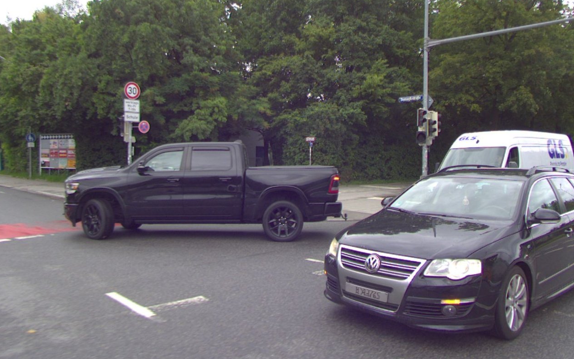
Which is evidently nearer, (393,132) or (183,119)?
(183,119)

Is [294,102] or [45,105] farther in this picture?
[294,102]

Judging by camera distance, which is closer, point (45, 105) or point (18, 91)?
point (45, 105)

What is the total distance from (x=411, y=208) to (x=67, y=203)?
6.82 metres

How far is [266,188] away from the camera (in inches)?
349

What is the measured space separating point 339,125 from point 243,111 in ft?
16.5

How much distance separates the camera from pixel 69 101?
21.5 meters

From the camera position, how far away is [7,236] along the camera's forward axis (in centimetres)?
871

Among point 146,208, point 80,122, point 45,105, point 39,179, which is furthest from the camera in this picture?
point 39,179

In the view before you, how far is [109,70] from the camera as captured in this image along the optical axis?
77.4 ft

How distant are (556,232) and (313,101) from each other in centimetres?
2125

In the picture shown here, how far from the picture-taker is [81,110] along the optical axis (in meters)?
23.1

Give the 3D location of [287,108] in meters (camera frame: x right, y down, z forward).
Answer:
(-0.01, -4.25, 28.39)

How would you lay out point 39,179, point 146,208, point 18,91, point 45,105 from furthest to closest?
1. point 39,179
2. point 18,91
3. point 45,105
4. point 146,208

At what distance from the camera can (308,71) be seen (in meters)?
24.9

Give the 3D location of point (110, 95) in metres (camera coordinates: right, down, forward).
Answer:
(-9.17, -4.20, 22.78)

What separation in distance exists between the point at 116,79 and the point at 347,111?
40.4 ft

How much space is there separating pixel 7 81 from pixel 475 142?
24609mm

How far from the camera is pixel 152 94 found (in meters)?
22.1

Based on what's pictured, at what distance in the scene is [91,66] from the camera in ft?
73.6

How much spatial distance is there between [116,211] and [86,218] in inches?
23.8

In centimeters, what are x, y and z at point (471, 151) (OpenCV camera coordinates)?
(570, -83, 1452)

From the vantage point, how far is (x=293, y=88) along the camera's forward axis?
26594 millimetres
